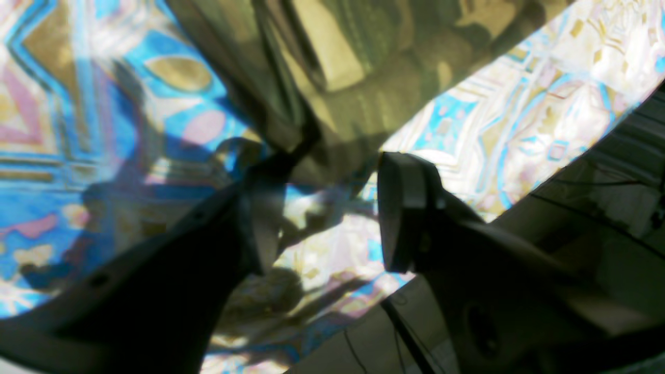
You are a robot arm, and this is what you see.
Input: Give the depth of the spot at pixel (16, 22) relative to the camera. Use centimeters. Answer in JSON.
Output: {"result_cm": 6.1}
